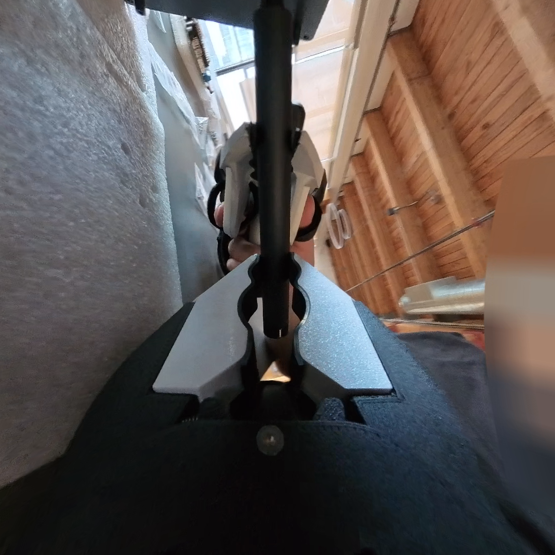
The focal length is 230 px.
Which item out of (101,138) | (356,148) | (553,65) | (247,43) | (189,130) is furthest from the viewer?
(356,148)

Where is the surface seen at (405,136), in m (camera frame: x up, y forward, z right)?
(2.195, 3.627, 2.001)

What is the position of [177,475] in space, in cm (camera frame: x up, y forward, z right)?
(-3.8, 4.5, -1.9)

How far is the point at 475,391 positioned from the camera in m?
0.245

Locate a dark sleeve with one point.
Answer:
[435, 375]

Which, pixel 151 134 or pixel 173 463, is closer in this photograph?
pixel 173 463

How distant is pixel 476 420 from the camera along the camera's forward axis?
8.60 inches

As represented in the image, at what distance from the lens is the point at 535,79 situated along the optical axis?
1.663 meters

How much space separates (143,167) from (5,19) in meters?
0.060

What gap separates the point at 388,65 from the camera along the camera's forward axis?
3404 millimetres

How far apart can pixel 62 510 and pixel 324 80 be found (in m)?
4.925

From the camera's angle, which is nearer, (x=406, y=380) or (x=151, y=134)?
(x=406, y=380)

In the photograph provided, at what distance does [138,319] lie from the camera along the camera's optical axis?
91 mm

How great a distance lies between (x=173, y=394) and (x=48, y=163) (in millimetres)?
78

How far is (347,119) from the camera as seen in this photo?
407.5 cm

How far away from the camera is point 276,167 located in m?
0.111

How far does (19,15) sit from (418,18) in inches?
179.87

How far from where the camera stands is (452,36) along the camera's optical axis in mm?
2502

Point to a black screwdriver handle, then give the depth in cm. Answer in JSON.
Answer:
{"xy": [275, 150], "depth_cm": 10.8}

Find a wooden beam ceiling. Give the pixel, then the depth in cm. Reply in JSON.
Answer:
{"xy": [450, 120], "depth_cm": 279.5}
